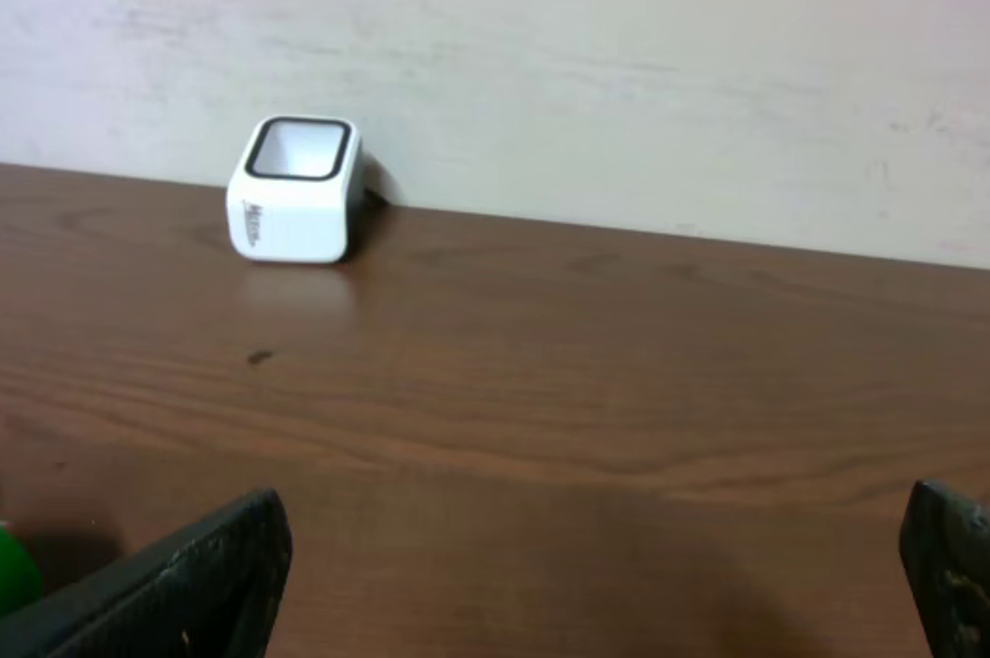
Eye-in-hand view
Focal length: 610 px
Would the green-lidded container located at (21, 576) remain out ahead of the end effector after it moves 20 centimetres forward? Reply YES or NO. NO
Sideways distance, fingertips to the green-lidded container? Taken left-right from the claw, the green-lidded container is located 19.7 centimetres left.
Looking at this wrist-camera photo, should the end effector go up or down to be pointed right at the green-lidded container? To aim directly at the green-lidded container, the end effector must shift, in its own camera frame, down.
